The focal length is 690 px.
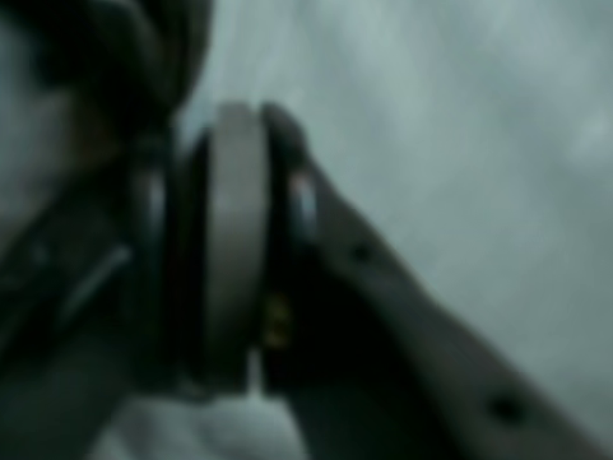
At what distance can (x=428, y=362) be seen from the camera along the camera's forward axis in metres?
0.071

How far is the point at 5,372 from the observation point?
0.064 metres

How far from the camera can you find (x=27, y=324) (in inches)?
2.80

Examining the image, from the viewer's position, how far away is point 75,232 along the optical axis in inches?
3.44

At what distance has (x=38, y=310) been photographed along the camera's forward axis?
73 mm

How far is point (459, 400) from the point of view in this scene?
6.7cm

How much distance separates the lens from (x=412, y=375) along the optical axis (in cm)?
7.0

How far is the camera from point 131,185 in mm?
95
